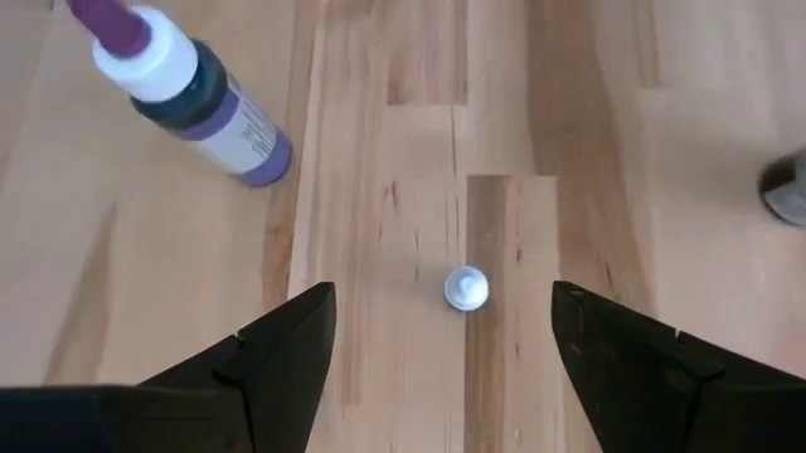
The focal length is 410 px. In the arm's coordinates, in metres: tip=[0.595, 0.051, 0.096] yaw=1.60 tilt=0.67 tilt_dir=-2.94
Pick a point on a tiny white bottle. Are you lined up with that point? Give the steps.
Tiny white bottle: pixel (466, 290)
Going straight down, the gripper lands at: (458, 322)
Gap right in the picture ≈ 0.004 m
Gap up in the picture ≈ 0.009 m
Picture right, in the arm's axes = (cos(yaw), sin(yaw)) = (cos(1.60), sin(1.60)) = (-0.029, 1.000)
Picture up, in the arm's axes = (-sin(yaw), cos(yaw)) = (-1.000, -0.029)
Move = gap right * picture right + gap up * picture up = 0.004 * (-0.029, 1.000) + 0.009 * (-1.000, -0.029) = (-0.009, 0.004) m
Goal = tip + move = (0.595, 0.051) + (-0.009, 0.004) = (0.586, 0.055) m
Length of the move = sqrt((-0.009)^2 + 0.004^2) = 0.010 m
Lined up (within 0.02 m)? 0.010 < 0.02, so yes
